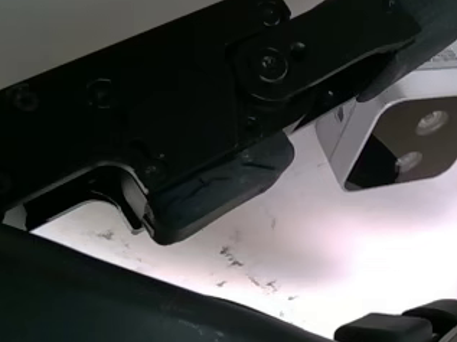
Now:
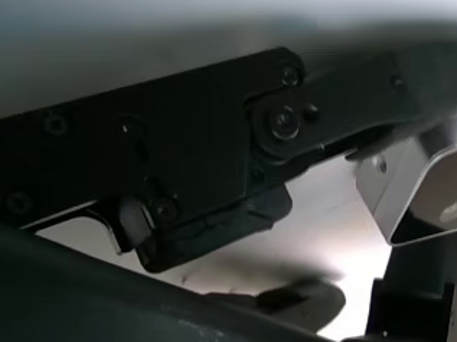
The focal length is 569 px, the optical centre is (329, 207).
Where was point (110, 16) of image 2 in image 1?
out of view
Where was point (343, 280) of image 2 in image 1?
[335, 245]
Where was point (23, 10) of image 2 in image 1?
out of view
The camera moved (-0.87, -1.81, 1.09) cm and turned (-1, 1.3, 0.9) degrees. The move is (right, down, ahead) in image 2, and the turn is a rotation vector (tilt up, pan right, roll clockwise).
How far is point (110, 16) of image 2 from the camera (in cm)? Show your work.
In image 1: out of view, so can't triangulate
Estimated depth ~ 9.4 cm
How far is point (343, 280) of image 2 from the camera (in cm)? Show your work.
In image 1: (335, 245)
Lens distortion: small
Corrected for the turn = (335, 245) rotated by (1, -1.3, -0.9) degrees = (323, 235)
Disparity in y = 235 - 280 = -45 px
Pixels from centre = 235 - 207 = 28 px
Depth = (focal length * move down - pixels from centre * move ahead) / disparity = (569 * (-1.81) - 28 * 1.09) / (-45) = (-1029.89 - 30.52) / (-45) = -1060.41 / (-45) = 23.6 cm
